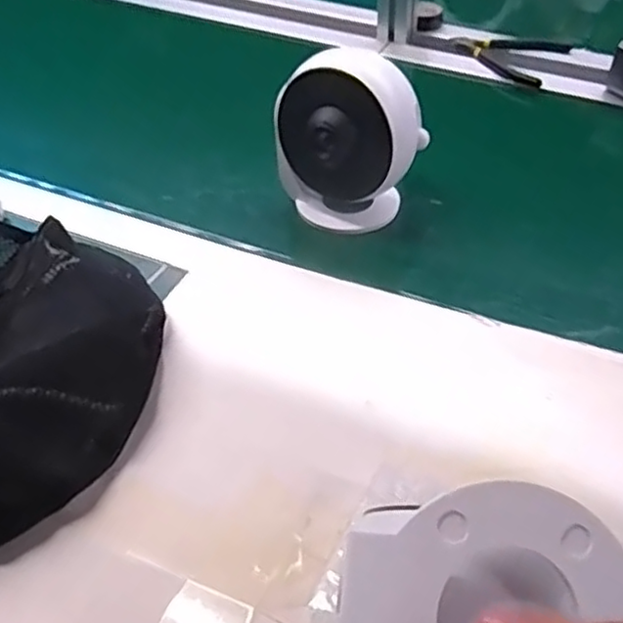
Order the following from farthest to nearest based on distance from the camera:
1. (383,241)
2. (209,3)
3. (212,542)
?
(209,3) > (383,241) > (212,542)

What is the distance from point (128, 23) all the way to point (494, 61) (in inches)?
20.15

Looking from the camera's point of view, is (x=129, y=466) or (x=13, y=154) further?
(x=13, y=154)

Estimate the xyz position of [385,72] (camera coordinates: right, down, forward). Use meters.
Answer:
(0.059, -0.183, 0.530)

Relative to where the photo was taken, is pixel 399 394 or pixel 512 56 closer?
pixel 399 394

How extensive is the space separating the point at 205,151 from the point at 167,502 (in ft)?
2.332

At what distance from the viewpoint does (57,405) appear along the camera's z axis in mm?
387

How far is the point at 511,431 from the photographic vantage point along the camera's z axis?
418 millimetres

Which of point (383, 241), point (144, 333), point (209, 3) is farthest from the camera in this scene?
point (209, 3)

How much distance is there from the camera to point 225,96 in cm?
100.5

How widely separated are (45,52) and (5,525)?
2.643 feet

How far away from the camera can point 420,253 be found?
56.6 centimetres

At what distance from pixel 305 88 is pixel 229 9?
19.97 inches

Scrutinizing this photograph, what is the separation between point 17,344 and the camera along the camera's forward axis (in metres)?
0.410

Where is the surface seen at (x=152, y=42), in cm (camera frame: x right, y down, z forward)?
(-21.9, -37.1, 99.2)

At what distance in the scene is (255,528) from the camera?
0.371 metres

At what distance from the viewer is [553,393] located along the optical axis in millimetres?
438

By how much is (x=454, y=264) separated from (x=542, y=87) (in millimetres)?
353

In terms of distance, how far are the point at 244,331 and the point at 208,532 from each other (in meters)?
0.167

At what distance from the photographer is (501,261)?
1.798 feet

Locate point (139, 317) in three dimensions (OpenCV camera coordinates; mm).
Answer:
(-121, 6, 479)

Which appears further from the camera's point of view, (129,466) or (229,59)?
(229,59)

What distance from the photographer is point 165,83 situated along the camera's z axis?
1005mm
